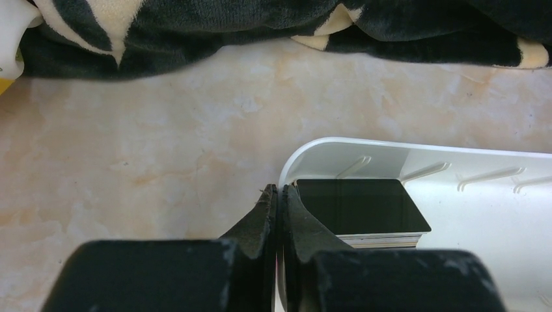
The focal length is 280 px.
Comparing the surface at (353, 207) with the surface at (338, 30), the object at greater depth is the surface at (338, 30).
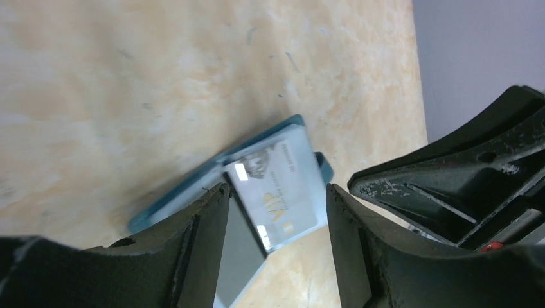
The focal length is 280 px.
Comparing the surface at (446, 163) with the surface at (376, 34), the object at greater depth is the surface at (376, 34).
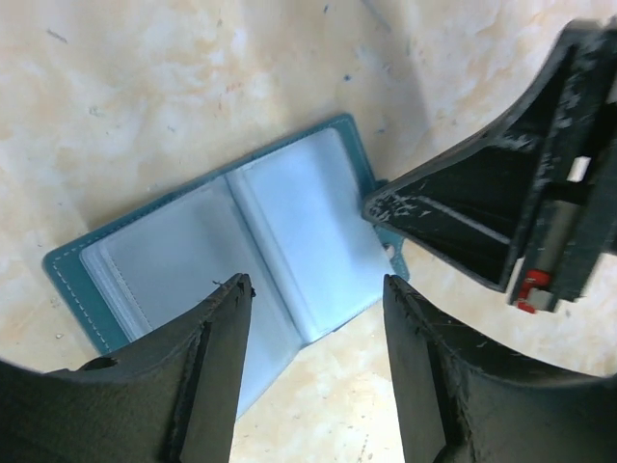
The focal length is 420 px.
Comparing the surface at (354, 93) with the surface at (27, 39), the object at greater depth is the surface at (354, 93).
